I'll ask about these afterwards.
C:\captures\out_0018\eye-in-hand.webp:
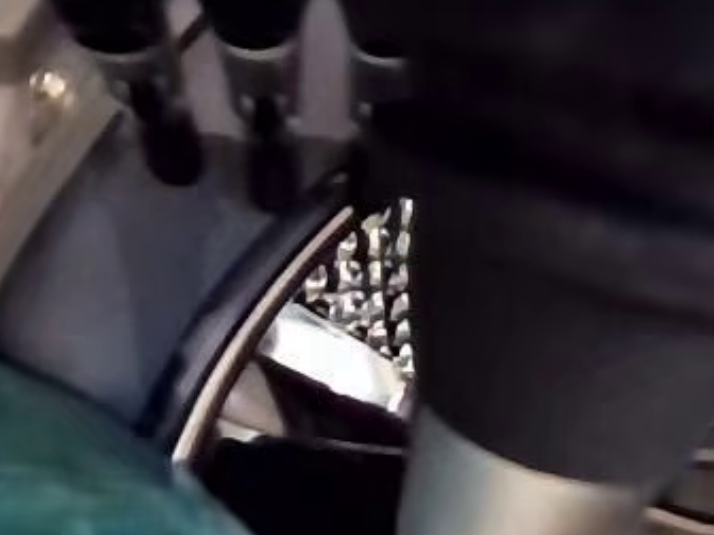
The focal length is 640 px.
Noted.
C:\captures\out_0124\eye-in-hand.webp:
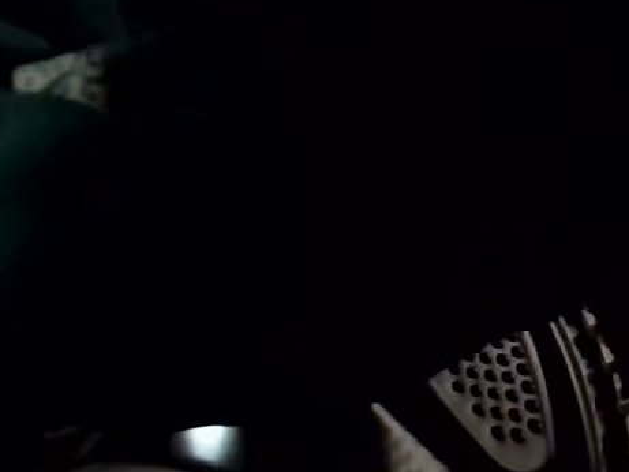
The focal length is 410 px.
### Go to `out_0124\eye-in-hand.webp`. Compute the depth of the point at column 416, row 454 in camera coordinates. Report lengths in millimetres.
149 millimetres

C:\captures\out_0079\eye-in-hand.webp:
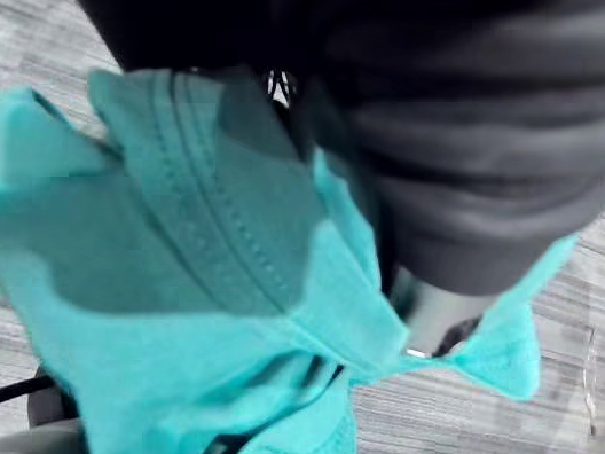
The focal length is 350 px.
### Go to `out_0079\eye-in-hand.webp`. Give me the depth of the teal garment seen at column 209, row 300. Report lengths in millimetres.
61 millimetres

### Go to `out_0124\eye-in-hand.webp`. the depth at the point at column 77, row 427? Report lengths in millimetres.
124 millimetres

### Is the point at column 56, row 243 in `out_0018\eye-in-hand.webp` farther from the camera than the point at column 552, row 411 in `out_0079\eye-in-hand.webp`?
nope

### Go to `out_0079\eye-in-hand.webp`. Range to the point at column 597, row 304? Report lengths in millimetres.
894 millimetres

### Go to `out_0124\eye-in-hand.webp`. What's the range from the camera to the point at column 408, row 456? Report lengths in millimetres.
149 millimetres

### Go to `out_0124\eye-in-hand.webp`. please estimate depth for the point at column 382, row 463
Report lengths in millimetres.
143 millimetres

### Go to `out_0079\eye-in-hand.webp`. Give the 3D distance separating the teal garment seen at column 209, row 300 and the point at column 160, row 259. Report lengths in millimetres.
11 millimetres

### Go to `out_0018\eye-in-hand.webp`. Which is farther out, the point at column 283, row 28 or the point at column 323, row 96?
the point at column 323, row 96

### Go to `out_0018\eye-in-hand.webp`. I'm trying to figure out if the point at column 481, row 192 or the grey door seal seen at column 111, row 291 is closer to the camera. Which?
the point at column 481, row 192

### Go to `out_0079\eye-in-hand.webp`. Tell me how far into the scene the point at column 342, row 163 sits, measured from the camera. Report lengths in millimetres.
61 millimetres

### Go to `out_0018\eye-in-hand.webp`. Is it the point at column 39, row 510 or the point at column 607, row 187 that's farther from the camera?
the point at column 39, row 510

